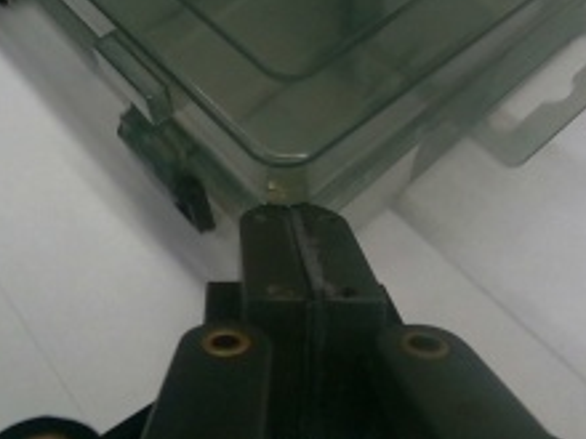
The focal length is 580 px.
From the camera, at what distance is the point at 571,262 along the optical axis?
145 mm

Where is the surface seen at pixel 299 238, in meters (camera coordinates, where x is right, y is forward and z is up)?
(0.001, 0.091, -0.003)

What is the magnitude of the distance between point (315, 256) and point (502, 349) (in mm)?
72

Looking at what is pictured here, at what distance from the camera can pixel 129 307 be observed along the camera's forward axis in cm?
14.7

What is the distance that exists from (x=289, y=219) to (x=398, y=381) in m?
0.04

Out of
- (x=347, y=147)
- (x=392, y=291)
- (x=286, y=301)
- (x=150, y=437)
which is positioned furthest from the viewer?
(x=392, y=291)

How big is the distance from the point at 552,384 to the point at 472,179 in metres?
0.05

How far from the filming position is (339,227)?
95mm

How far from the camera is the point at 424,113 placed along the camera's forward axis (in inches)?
4.57

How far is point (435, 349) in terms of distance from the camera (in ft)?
0.24

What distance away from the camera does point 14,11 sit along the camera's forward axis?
0.20m

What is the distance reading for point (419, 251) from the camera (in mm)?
148

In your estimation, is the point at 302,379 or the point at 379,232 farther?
the point at 379,232

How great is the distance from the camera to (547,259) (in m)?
0.15

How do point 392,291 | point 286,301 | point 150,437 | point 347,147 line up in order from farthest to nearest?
point 392,291
point 347,147
point 286,301
point 150,437

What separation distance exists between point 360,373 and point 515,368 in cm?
7.2

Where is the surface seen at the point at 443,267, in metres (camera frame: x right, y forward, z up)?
(0.037, 0.146, -0.012)

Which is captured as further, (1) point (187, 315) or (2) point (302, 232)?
(1) point (187, 315)

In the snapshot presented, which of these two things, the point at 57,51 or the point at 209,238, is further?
the point at 57,51

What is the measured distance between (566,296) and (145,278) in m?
0.10

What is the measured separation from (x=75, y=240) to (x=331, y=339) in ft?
0.34

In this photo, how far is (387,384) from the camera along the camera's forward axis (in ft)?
0.22

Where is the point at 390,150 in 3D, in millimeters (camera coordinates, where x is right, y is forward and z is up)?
(18, 113, 13)
